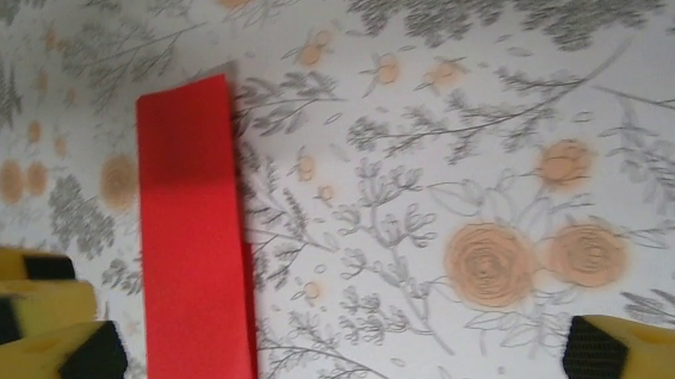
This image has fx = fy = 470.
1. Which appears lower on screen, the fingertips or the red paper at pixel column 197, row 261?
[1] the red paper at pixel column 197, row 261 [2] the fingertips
[2] the fingertips
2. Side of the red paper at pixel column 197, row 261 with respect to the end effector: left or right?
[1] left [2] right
[1] left
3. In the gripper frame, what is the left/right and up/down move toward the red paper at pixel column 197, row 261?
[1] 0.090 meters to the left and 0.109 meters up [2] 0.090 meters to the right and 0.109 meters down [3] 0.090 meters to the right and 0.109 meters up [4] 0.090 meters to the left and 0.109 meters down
[4] 0.090 meters to the left and 0.109 meters down
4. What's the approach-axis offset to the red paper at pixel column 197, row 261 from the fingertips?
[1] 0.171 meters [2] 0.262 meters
[1] 0.171 meters
